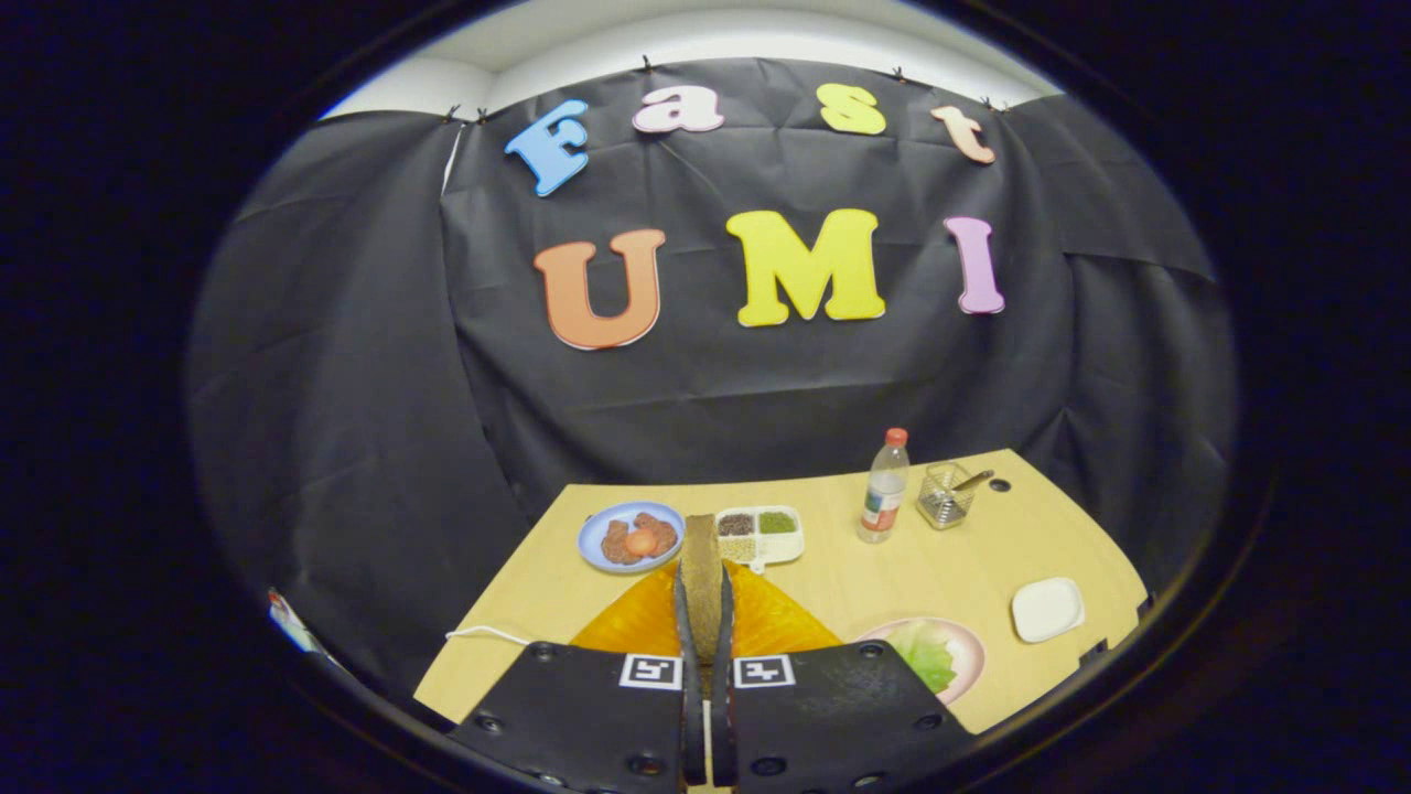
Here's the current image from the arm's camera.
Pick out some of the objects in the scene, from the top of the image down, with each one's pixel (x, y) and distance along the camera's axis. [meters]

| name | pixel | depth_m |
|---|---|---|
| colorful foam letter | [841, 254] | 0.708 |
| colorful foam letter | [980, 293] | 0.692 |
| colorful foam letter | [571, 317] | 0.750 |
| plastic bottle | [889, 472] | 0.471 |
| blue plate | [592, 533] | 0.582 |
| fried meat piece | [613, 546] | 0.546 |
| white compartment container | [778, 548] | 0.529 |

